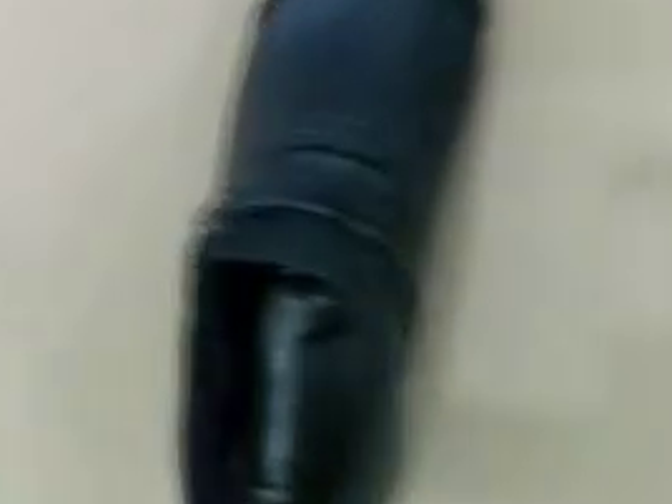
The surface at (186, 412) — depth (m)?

I'd estimate 0.274 metres.

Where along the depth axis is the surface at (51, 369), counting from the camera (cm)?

Somewhere near 39.2 centimetres.

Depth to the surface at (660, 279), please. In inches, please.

12.4 inches.

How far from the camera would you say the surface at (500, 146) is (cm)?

33.0 centimetres.

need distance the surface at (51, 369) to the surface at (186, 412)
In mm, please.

143 millimetres

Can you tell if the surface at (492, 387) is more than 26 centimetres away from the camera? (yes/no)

yes

